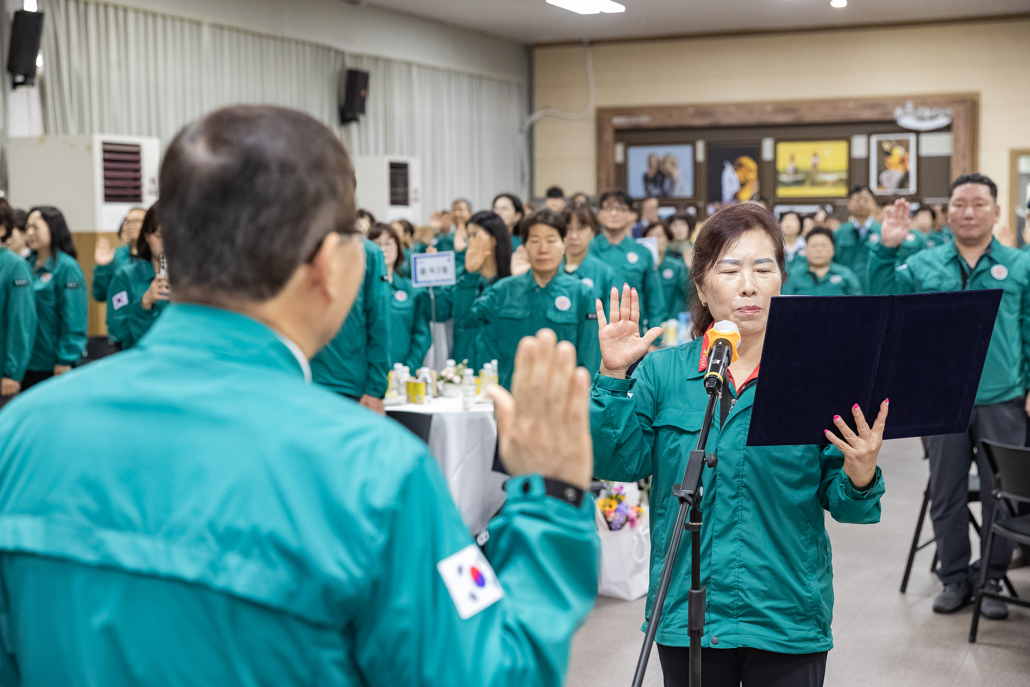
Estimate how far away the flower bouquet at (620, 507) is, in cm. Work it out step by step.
Edge pixels: (606, 488), (637, 524)
Real size across the line of sight ~ 21.8 cm
Apparent size = sqrt((637 - 606)**2 + (524 - 488)**2) = 48 px
Focal length ~ 990 px
Depth = focal length * real size / apparent size = 990 * 21.8 / 48 = 449.6 cm
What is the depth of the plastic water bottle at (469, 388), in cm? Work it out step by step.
Edge pixels: (467, 368), (468, 409)
Real size across the line of sight ~ 21.5 cm
Apparent size = sqrt((468 - 467)**2 + (409 - 368)**2) = 41 px
Depth = focal length * real size / apparent size = 990 * 21.5 / 41 = 519.1 cm
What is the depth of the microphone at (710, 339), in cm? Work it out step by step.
Edge pixels: (723, 320), (715, 385)
Real size across the line of sight ~ 12.4 cm
Apparent size = sqrt((723 - 715)**2 + (385 - 320)**2) = 65 px
Depth = focal length * real size / apparent size = 990 * 12.4 / 65 = 188.9 cm
